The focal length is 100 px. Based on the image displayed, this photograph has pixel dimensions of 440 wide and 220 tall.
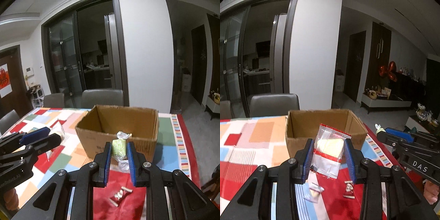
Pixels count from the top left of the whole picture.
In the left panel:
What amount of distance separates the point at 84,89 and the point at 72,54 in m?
0.666

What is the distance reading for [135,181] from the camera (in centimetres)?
6.2

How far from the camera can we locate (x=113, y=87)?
1727 millimetres

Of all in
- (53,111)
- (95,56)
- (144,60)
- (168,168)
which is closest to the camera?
(168,168)

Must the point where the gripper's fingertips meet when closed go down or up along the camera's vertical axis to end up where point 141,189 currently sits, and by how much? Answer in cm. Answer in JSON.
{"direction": "down", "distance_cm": 18.6}

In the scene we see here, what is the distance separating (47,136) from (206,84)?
9.064ft

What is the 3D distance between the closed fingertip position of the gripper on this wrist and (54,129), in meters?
0.107

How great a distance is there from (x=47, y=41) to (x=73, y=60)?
83.5 cm

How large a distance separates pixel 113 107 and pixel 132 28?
1.160 meters

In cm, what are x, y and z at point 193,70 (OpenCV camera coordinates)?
(243.1, -122.1, 218.4)

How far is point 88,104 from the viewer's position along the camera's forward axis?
2.681 feet

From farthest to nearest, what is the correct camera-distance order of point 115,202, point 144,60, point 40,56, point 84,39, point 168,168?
point 84,39 → point 40,56 → point 144,60 → point 168,168 → point 115,202

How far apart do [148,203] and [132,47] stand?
4.432 ft

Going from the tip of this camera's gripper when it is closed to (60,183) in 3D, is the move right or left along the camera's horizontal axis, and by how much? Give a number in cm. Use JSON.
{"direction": "left", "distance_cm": 4.8}

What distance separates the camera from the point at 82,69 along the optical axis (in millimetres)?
1585

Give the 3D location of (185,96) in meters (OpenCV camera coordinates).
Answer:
(2.157, -0.424, 2.423)

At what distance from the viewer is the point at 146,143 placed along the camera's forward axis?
0.706 feet

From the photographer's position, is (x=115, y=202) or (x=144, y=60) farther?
(x=144, y=60)

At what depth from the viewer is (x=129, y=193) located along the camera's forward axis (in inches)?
8.80

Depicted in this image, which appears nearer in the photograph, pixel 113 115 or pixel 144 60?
pixel 113 115

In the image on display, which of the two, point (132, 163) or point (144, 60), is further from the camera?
point (144, 60)

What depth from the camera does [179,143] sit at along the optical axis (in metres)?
0.347

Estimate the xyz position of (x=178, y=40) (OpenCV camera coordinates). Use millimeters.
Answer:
(2209, -2451, 2364)

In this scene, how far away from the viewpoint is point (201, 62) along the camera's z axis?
5.522 ft

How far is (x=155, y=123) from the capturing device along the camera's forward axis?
1.000 ft

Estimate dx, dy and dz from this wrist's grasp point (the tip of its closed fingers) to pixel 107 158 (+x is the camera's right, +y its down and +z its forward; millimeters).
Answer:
(-16, -1, -38)

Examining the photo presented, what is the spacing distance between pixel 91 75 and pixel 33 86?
2.056 meters
